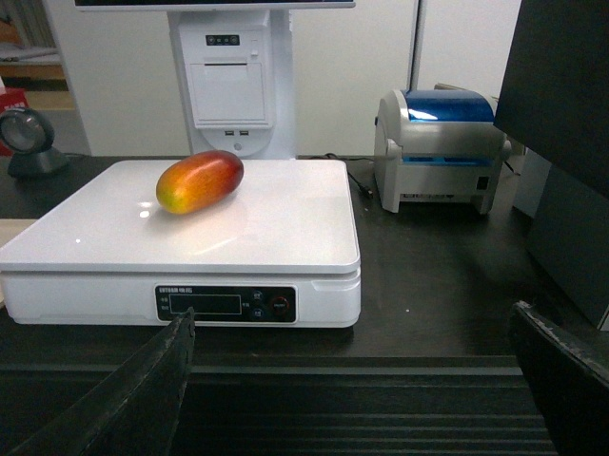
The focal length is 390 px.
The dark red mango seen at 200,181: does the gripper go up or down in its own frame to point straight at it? down
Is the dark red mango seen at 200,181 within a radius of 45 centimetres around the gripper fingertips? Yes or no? yes
